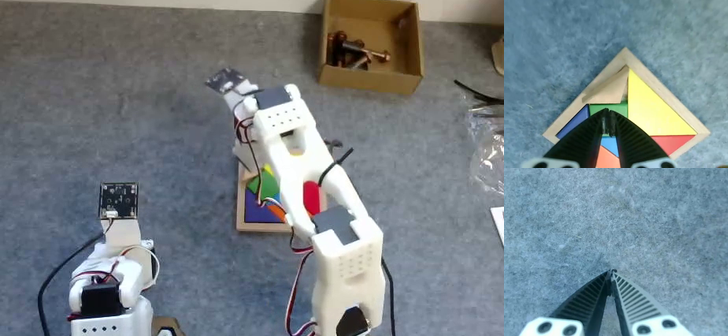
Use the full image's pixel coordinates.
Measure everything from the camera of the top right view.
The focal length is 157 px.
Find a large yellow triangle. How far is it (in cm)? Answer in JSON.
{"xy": [647, 105], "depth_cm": 14.5}
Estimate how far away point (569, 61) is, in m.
0.14
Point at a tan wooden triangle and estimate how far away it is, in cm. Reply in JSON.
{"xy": [610, 89], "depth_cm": 14.1}
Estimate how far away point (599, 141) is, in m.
0.10
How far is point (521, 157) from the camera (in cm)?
17.9
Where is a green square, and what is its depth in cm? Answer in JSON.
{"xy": [618, 108], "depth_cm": 14.6}
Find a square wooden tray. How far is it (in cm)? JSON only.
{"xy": [665, 92], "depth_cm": 14.1}
